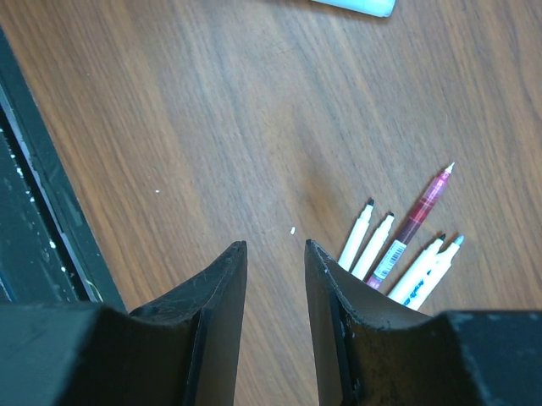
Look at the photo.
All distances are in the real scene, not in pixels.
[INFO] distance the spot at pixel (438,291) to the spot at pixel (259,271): 13.5 centimeters
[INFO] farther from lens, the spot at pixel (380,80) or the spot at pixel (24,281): the spot at pixel (24,281)
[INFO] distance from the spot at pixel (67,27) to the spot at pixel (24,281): 21.5 centimeters
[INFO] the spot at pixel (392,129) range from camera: 23.1 centimeters
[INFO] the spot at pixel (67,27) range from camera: 25.1 centimeters
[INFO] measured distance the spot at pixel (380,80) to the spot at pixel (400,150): 4.9 centimeters
